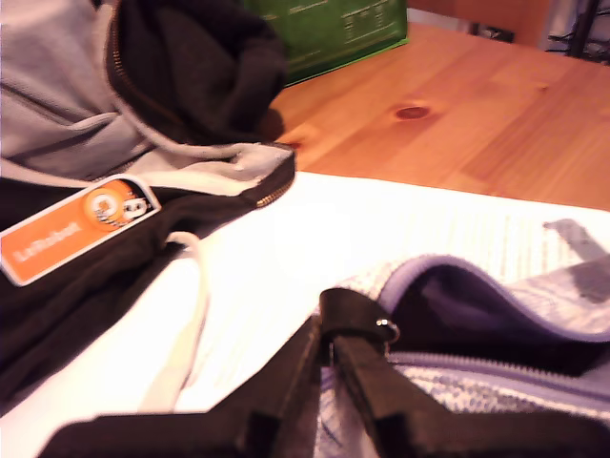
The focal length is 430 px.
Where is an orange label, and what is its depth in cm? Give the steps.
Pixel: (80, 229)
Opposite edges: (61, 201), (88, 251)
Size in pixels = √((88 - 61)² + (251 - 201)²) = 57 px
Real size ≈ 3.7 cm
Distance from the camera = focal length · real size / size in pixels = 430 · 3.7 / 57 = 27.9 cm
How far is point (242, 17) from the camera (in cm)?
33.4
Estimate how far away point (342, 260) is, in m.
0.262
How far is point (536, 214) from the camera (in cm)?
27.1
